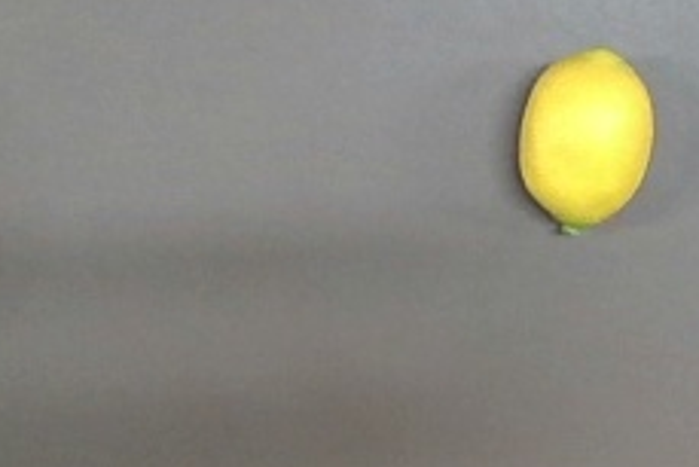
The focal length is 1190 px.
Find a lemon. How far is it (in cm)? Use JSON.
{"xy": [587, 120], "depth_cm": 56.1}
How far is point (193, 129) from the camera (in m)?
0.605
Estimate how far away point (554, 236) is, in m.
0.616
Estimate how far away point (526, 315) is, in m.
0.622
